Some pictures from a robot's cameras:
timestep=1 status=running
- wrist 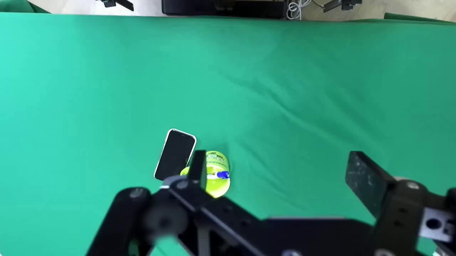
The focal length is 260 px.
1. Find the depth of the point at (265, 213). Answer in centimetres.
I'd estimate 74.2 centimetres.
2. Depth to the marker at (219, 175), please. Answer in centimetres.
Somewhere near 58.9 centimetres.
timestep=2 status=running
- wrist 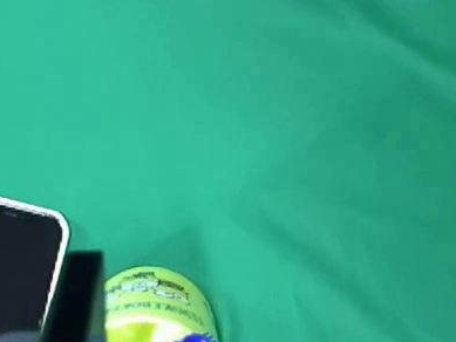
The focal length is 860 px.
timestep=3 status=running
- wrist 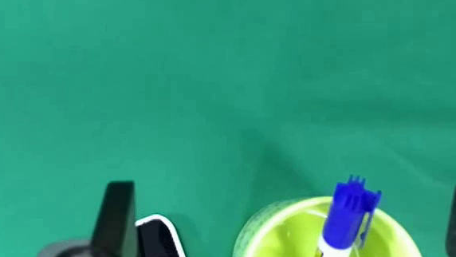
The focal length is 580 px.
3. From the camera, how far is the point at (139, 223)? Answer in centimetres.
35.6 centimetres or so.
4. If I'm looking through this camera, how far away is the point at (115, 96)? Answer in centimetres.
That's 36.9 centimetres.
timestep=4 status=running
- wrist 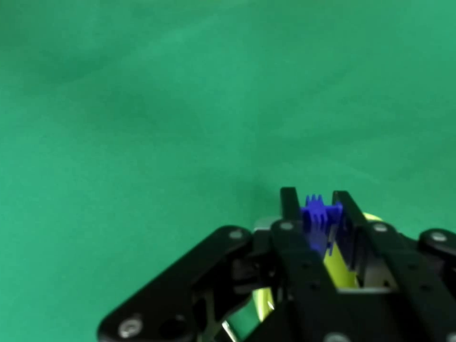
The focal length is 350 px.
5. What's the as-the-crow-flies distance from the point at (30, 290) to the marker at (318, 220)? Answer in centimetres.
About 21.9 centimetres apart.
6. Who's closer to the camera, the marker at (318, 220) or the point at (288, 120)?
The marker at (318, 220), by the look of it.
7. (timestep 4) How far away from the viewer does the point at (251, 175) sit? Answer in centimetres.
26.9 centimetres, roughly.
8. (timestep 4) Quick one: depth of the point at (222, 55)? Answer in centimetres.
28.6 centimetres, roughly.
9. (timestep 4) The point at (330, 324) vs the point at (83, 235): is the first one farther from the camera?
no
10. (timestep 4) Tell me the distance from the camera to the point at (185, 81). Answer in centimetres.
It's roughly 28.2 centimetres from the lens.
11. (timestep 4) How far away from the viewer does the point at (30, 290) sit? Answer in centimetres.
It's about 25.7 centimetres away.
